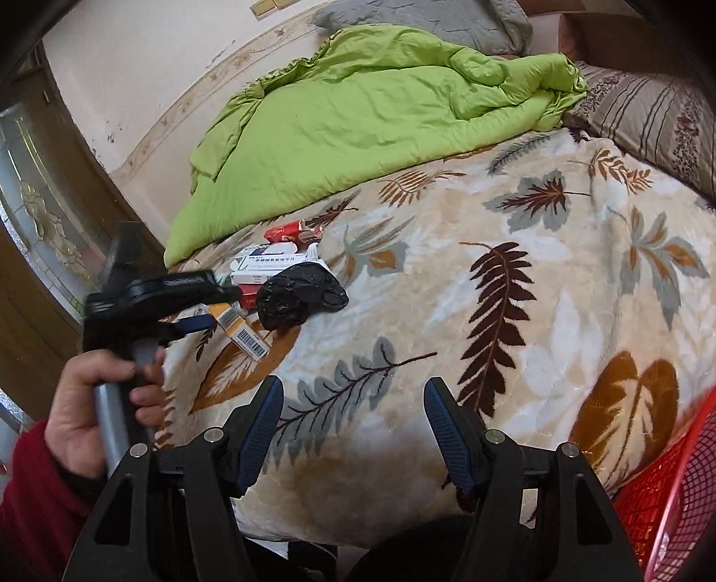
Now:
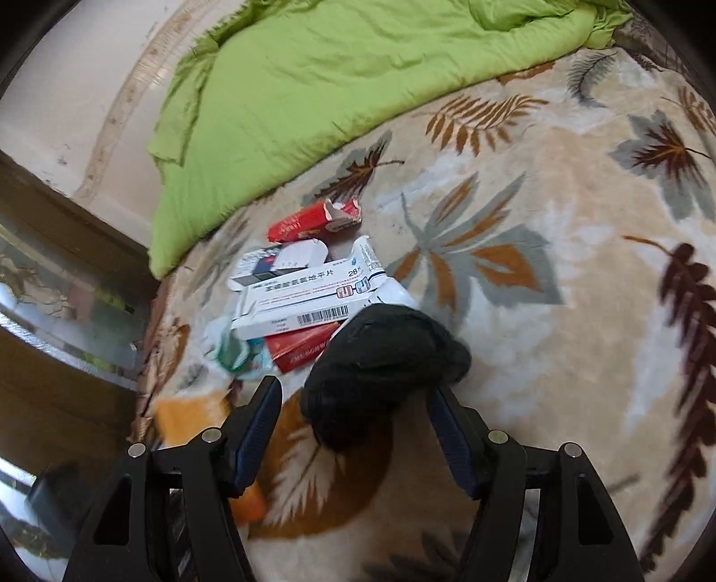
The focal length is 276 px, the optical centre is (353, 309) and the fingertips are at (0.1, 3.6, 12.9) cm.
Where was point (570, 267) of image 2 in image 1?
[415, 257]
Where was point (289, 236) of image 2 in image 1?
[276, 237]
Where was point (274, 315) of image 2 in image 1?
[255, 273]
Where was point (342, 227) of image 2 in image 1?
[308, 239]
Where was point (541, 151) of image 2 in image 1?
[429, 202]
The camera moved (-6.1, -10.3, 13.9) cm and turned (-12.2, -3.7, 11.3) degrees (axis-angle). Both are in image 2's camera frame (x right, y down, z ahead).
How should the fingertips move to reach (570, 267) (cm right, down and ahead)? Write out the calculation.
Same point in image 1: (415, 257)
Lens distortion: too large to triangulate
Depth by eye ≈ 12.3 cm
Right of the camera ≈ 12.8 cm
Down from the camera ≈ -2.5 cm
From the fingertips = (right, down, depth) - fingertips = (12.8, -2.5, 12.3) - (0.1, 3.6, 12.9) = (12.7, -6.1, -0.6) cm
Between the fingers? no
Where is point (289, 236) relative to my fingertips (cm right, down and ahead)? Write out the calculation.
Same point in image 1: (276, 237)
Lens distortion: small
With the camera's turn undone = (276, 237) rotated by (12.2, 3.7, -11.3) degrees = (271, 188)
Shift in y = 188 - 236 = -48 px
Pixels from centre = 188 - 309 = -121 px
Depth = (focal length * move down - pixels from centre * move ahead) / shift = (276 * (-10.3) - (-121) * 13.9) / (-48) = (-2842.8 - (-1681.9)) / (-48) = -1160.9 / (-48) = 24.2 cm
Right of the camera ≈ -5.8 cm
Down from the camera ≈ -6.7 cm
From the fingertips = (right, down, depth) - fingertips = (-5.8, -6.7, 24.2) - (0.1, 3.6, 12.9) = (-5.9, -10.3, 11.3) cm
Between the fingers? no
